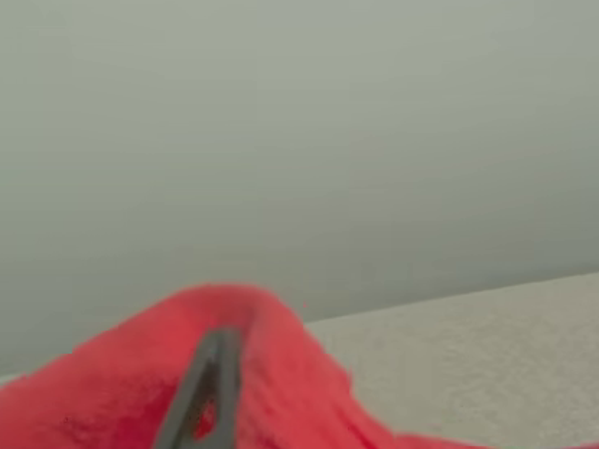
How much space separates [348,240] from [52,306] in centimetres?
30.8

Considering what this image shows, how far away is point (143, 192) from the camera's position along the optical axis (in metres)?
0.571

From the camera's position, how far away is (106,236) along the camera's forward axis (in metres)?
0.576

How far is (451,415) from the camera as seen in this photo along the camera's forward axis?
331 mm

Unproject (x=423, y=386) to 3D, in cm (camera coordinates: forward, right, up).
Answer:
(35.2, 6.2, -8.2)

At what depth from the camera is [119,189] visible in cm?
55.8

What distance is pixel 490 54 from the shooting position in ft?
2.277

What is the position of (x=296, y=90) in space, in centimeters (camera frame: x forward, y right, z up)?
(59.8, -0.4, 10.8)

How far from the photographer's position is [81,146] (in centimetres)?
52.2

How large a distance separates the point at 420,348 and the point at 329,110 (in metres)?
0.295

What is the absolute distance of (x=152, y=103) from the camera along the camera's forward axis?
533 mm

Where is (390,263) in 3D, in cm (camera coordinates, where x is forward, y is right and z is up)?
(80.3, 10.1, -4.5)

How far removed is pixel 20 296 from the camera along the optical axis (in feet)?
1.844

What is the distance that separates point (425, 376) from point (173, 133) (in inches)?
11.64

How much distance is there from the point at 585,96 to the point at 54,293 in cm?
60.2

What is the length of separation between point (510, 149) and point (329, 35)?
0.303 m

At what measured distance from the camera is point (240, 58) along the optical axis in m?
0.553

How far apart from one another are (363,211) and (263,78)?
0.681ft
